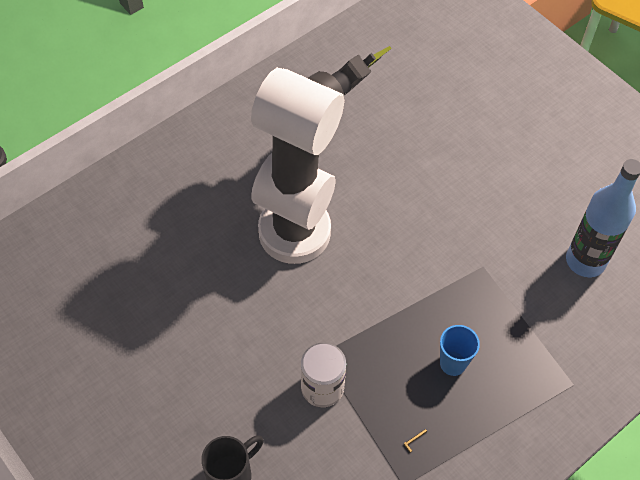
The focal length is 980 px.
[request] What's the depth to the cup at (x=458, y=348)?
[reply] 1.70 meters.
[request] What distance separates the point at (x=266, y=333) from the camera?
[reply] 1.73 meters.
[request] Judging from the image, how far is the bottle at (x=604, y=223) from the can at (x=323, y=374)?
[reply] 0.54 meters.
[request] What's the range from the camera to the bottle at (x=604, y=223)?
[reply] 1.64 meters.
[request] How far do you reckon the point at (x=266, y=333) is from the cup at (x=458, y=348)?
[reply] 0.34 meters.
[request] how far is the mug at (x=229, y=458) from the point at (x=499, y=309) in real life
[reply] 0.55 meters.
